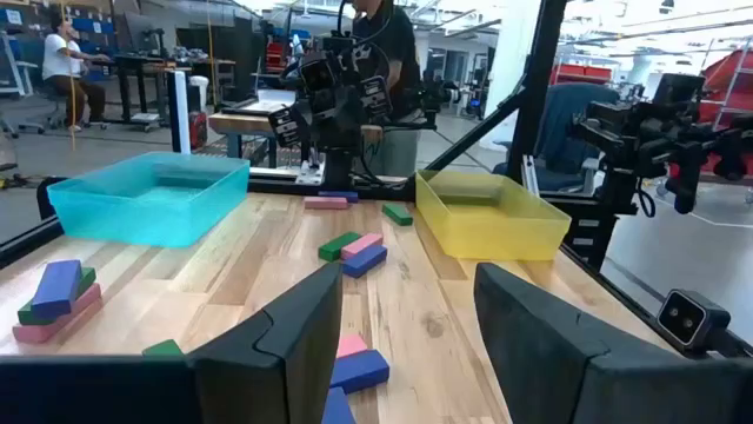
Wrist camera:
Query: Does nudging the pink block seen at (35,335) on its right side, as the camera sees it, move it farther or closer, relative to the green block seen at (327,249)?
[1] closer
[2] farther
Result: 2
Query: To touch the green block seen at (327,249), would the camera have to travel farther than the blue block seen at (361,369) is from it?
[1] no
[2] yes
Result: 2
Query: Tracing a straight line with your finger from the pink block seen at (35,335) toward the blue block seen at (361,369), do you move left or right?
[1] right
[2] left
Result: 1
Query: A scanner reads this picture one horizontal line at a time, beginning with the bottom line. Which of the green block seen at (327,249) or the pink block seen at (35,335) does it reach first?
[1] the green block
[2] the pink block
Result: 2
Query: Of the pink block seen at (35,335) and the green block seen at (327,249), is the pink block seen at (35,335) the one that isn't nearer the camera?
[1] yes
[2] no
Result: 2
